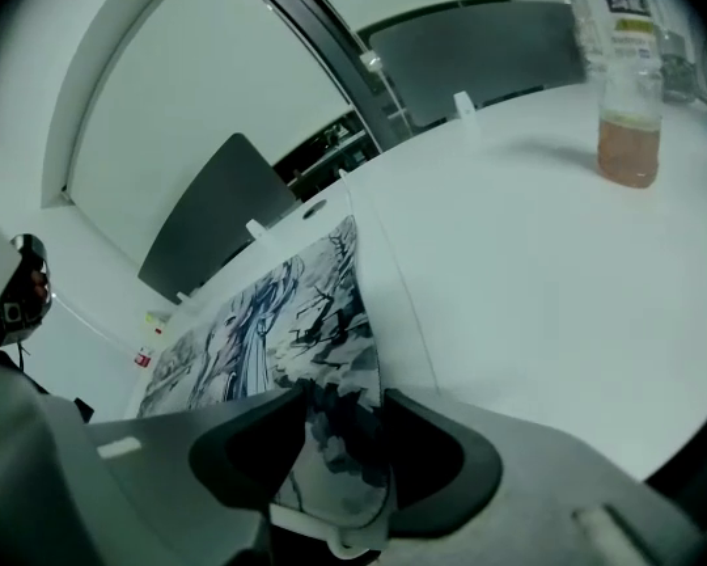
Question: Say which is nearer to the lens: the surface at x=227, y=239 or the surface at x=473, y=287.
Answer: surface at x=473, y=287

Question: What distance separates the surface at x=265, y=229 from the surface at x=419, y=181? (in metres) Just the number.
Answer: 0.430

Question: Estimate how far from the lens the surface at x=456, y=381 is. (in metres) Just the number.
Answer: 0.089

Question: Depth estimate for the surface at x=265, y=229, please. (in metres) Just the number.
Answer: 0.518

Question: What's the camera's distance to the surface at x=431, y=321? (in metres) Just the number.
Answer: 0.119

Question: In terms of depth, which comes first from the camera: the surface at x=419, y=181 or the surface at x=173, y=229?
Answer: surface at x=419, y=181

